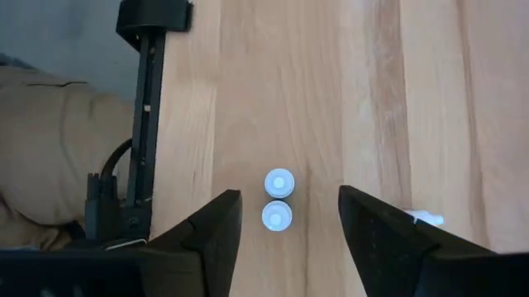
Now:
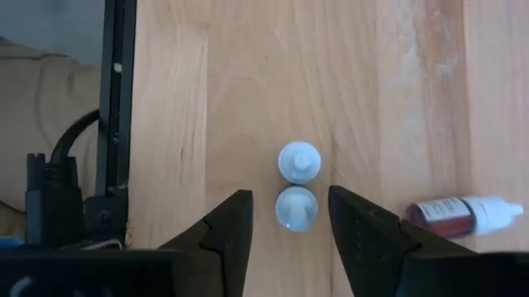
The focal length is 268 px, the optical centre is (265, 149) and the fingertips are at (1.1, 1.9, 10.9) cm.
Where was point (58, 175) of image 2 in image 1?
[105, 189]
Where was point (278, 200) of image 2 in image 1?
[264, 210]
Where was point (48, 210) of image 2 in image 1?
[100, 215]
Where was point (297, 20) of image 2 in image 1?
[283, 76]
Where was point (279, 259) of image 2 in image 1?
[264, 256]
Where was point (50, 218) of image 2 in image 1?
[101, 220]
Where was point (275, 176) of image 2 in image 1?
[262, 193]
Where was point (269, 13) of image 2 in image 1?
[263, 71]
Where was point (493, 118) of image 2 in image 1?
[427, 151]
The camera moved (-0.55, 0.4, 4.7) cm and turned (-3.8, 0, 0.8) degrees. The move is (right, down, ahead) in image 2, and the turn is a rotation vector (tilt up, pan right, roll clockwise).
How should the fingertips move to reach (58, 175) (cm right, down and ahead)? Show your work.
Match in image 1: (105, 189)
Lens distortion: small
Without the rotation = (105, 189) rotated by (3.8, 0, -0.8) degrees = (107, 173)
Shift in x = 107 - 58 = 49 px
Pixels from centre = 107 - 265 = -158 px
Depth = (focal length · move right - pixels from centre · move ahead) / shift = (268 · (-0.55) - (-158) · 4.7) / 49 = (-147.4 - (-742.6)) / 49 = 595.2 / 49 = 12.1 cm
Right of the camera ≈ -9.5 cm
Down from the camera ≈ 1.2 cm
Offset = (right, down, depth) - fingertips = (-9.5, 1.2, 12.1) - (1.1, 1.9, 10.9) = (-10.6, -0.7, 1.2) cm
Between the fingers? no
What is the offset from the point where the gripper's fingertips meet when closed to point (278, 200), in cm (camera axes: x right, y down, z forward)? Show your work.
Match in image 1: (264, 210)
Lens distortion: small, but there's too little parallax to triangulate reliably
Estimated depth ≈ 11.3 cm
Right of the camera = (x - centre x) · depth / focal length = (278 - 265) · 11.3 / 268 = 0.5 cm
Down from the camera = (y - centre y) · depth / focal length = (200 - 149) · 11.3 / 268 = 2.2 cm
Offset = (right, down, depth) - fingertips = (0.5, 2.2, 11.3) - (1.1, 1.9, 10.9) = (-0.6, 0.3, 0.4) cm
Between the fingers? yes
